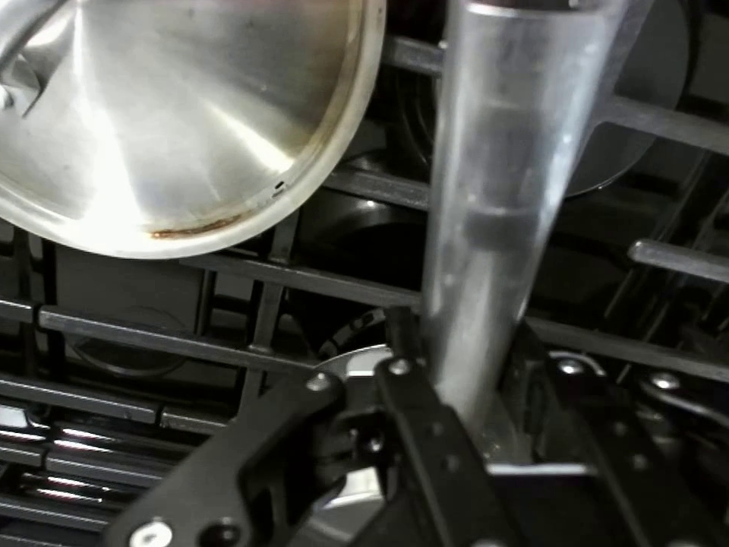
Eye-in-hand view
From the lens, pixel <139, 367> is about 30.0 cm away.
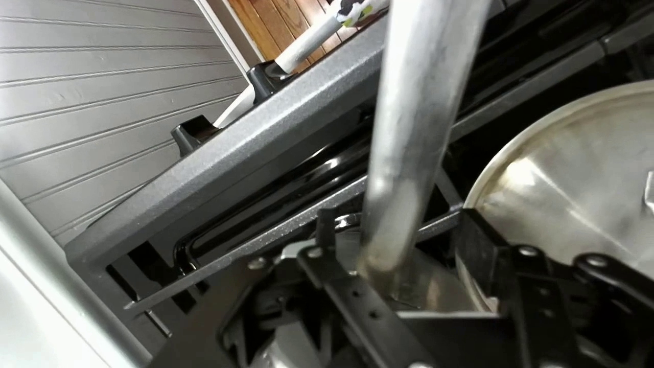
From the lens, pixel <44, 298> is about 38.4 cm away.
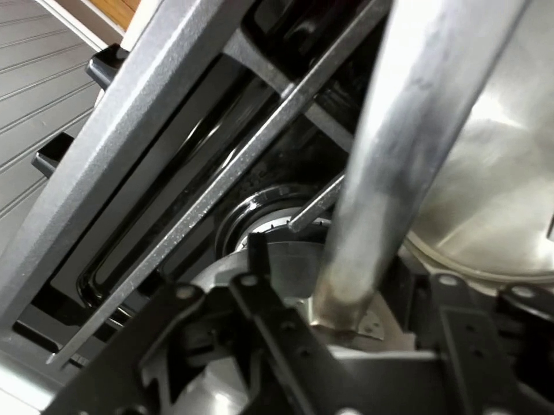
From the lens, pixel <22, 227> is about 27.1 cm away.
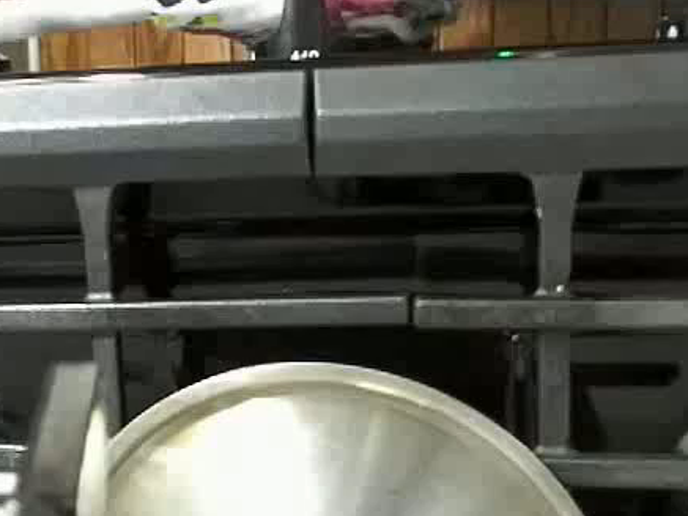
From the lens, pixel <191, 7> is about 52.1 cm away.
